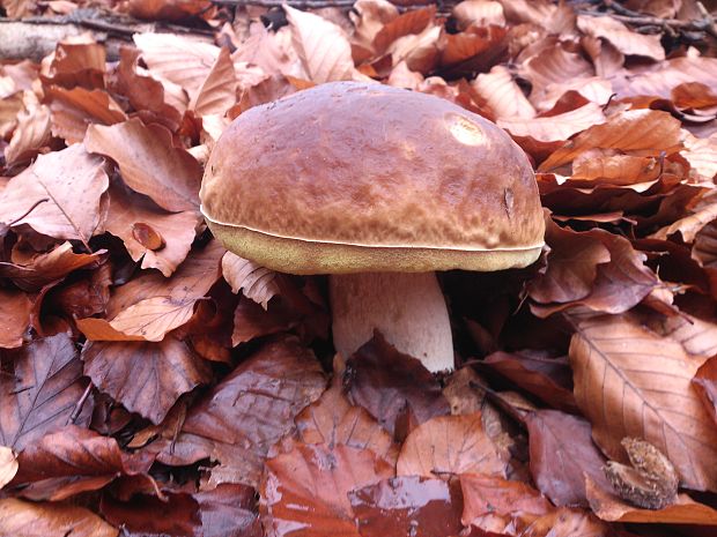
Q: How far away does the fallen leaf at (249, 410) sit from the point where this was shot? (in metres) Answer in JSON.
A: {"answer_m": 0.280}
Q: I'd like the distance from the camera to the mushroom cap at (371, 186). (in metres) Answer in JSON.
A: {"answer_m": 0.240}
Q: What's the distance to the white mushroom stem at (392, 314) from the camera position? (in metres) Answer in JSON.
A: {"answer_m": 0.304}
Q: If you stretched a string from the white mushroom stem at (392, 314) straight to the surface at (594, 423), how long would it be? (in metres) Answer in JSON.
A: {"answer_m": 0.097}
Q: Work out how far the surface at (594, 423) is from the camera's viewpoint. (in metres) Answer in JSON.
A: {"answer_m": 0.275}
Q: Tell me how far into the scene the surface at (556, 247) sits, measured from the camera. (in metres) Answer in JSON.
A: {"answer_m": 0.310}
Q: How far is the surface at (126, 343) from me, looking through this camera? (in metres) Answer in JSON.
A: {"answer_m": 0.284}
